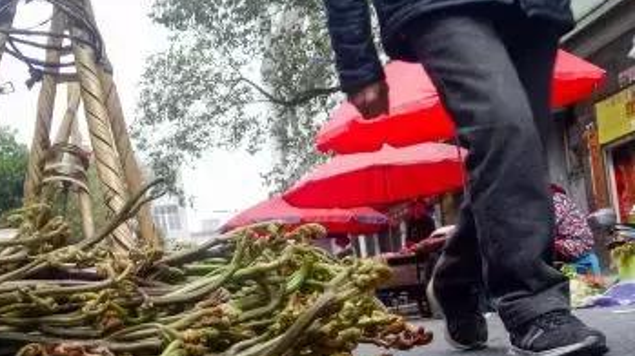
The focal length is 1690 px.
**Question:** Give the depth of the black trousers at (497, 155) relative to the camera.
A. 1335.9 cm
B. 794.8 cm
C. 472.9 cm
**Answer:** C.

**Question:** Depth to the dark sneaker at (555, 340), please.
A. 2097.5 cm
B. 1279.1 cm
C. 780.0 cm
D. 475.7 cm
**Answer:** D.

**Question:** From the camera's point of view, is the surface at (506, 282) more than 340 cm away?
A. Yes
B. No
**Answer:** A.

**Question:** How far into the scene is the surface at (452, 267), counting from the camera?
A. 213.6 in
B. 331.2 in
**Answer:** A.

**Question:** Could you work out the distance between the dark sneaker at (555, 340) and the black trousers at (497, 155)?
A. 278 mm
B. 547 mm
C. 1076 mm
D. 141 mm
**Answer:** B.

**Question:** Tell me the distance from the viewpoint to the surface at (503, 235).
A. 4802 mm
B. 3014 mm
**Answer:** A.

